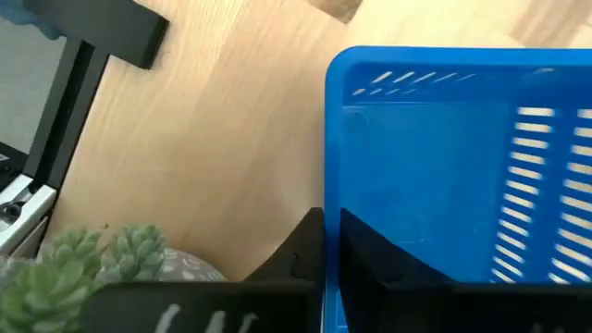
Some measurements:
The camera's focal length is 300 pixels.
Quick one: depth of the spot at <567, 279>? 130 mm
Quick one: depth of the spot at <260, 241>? 160 mm
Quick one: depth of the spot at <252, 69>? 140 mm
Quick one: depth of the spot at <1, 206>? 142 mm
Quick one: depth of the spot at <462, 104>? 143 mm
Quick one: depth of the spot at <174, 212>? 156 mm
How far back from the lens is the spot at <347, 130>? 145 mm
